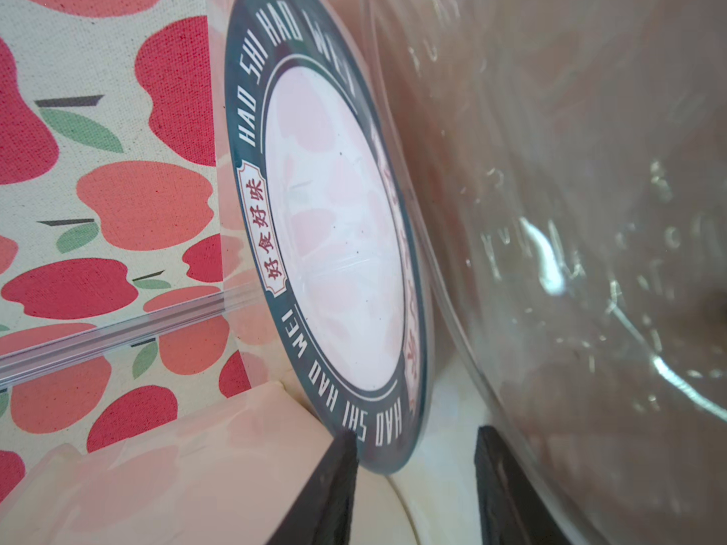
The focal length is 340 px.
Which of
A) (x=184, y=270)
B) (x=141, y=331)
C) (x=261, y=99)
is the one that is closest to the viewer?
(x=261, y=99)

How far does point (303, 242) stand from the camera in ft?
0.603

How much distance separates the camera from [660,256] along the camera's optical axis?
0.156ft

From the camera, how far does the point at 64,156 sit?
1.245 ft

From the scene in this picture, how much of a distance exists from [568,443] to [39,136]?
468 mm

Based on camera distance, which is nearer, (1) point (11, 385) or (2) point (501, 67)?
(2) point (501, 67)

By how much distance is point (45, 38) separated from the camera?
288 mm

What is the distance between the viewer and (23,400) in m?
0.664

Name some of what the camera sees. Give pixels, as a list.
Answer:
- glass plate (631, 227)

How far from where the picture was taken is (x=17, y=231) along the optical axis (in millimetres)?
441

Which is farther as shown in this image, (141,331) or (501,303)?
(141,331)

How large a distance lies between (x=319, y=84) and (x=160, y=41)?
28.1 cm

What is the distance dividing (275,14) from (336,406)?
0.161 metres

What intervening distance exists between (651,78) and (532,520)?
0.073 m

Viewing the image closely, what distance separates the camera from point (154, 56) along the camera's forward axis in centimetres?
32.2

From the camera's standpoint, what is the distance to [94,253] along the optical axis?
520 mm

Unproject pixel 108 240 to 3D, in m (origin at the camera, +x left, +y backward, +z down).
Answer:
(0.339, -0.509, -0.042)

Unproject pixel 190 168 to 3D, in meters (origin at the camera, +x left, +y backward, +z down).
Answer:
(0.208, -0.446, -0.121)
